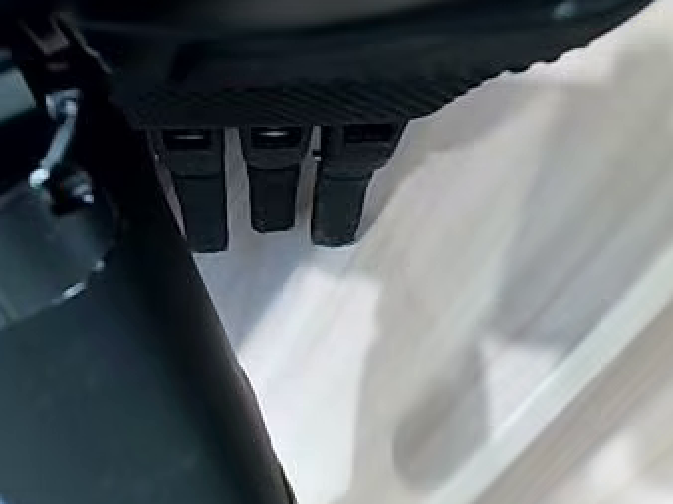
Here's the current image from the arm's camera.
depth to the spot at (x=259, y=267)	0.17 m
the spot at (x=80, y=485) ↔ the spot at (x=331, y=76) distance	0.05 m
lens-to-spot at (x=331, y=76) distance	0.06 m
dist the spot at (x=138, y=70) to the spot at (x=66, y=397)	0.04 m
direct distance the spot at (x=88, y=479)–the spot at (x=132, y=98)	0.04 m
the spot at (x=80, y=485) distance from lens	0.07 m
